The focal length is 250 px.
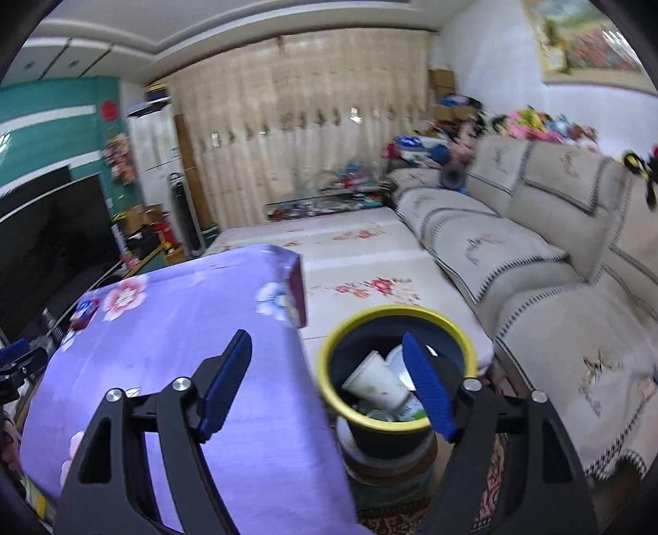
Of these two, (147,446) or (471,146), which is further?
(471,146)

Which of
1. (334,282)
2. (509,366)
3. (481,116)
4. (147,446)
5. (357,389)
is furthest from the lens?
(481,116)

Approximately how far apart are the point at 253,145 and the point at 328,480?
9.938 feet

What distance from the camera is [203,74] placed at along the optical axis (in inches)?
80.45

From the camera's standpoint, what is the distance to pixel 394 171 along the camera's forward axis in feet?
7.328

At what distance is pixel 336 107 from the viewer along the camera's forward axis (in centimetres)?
238.7

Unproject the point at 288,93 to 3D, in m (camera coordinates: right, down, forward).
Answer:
(-0.429, -1.974, 2.293)

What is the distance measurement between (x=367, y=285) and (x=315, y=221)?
4.066ft

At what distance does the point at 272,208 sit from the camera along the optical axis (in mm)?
2790

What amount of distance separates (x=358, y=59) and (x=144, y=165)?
8.525 feet

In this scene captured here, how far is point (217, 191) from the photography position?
277.1cm

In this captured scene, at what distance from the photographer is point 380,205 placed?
2497 mm

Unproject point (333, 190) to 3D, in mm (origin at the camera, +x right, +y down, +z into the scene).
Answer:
(79, -882, 2691)

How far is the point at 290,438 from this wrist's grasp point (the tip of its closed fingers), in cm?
16.0

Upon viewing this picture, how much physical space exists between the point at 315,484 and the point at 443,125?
112.51 inches

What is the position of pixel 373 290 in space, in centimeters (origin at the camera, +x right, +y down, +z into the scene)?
(24.3, 10.3, 130.5)

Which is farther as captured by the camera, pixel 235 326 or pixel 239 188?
pixel 239 188

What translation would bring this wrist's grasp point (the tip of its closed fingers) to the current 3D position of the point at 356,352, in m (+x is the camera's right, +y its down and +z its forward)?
(0.052, 0.107, 0.297)

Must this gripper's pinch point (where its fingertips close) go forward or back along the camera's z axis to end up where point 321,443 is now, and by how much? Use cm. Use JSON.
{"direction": "forward", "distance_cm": 8.5}

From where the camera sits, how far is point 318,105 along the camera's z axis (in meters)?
2.378

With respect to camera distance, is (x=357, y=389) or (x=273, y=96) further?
(x=273, y=96)

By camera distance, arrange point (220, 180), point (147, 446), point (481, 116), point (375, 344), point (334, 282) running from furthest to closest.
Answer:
point (220, 180), point (481, 116), point (334, 282), point (375, 344), point (147, 446)

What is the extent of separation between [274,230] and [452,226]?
1652 millimetres

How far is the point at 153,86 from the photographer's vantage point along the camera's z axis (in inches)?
66.17

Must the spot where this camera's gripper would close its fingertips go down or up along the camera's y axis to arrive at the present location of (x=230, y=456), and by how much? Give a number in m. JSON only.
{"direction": "down", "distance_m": 0.152}

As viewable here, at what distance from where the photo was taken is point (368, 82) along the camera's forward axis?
2.208m

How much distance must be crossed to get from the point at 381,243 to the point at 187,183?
2.083 meters
